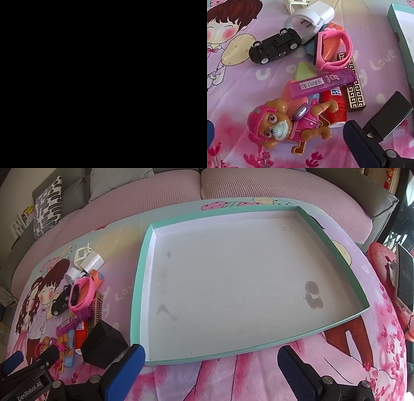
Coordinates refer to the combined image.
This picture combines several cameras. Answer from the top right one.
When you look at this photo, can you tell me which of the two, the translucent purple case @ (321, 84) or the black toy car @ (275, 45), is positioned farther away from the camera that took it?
black toy car
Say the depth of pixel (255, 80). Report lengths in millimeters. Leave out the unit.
198
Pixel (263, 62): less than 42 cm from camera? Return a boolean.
True
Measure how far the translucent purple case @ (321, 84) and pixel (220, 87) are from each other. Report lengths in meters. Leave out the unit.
0.142
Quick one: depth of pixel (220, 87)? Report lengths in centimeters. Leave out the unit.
19.1
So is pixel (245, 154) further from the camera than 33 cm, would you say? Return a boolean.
False
